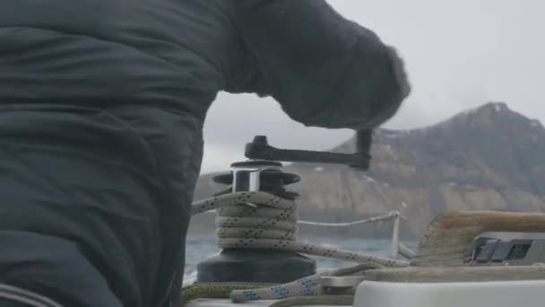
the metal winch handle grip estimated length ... 27cm.
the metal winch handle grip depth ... 294cm.
